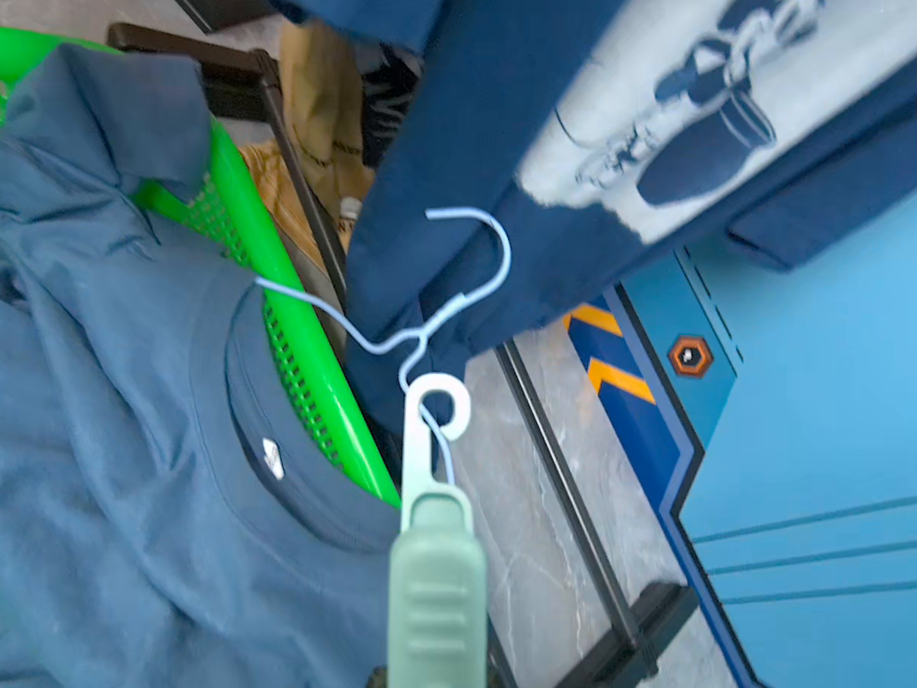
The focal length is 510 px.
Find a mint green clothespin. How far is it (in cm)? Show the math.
Location: (438, 558)
Opposite edges: (390, 619), (487, 621)
Apparent span = √((487 − 390)² + (621 − 619)²) = 97 px
True span ≈ 1.4 cm
Depth = focal length × true span / apparent span = 510 × 1.4 / 97 = 7.4 cm
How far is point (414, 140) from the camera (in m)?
0.247
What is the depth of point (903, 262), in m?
0.414
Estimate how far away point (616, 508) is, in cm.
56.7
